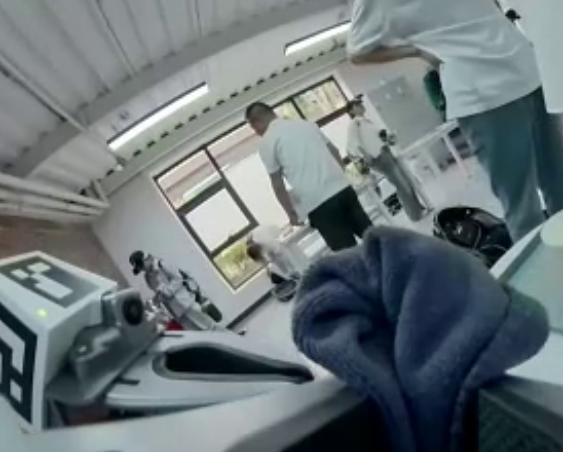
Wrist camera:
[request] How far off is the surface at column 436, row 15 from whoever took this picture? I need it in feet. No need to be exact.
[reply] Roughly 2 feet
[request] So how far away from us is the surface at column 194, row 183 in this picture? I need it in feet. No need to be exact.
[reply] Roughly 15 feet
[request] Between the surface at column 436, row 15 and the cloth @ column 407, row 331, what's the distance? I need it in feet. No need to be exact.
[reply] Roughly 3 feet
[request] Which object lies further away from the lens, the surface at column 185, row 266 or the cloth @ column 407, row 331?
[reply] The surface at column 185, row 266
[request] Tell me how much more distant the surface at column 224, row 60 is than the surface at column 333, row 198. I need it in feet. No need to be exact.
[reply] Roughly 5 feet
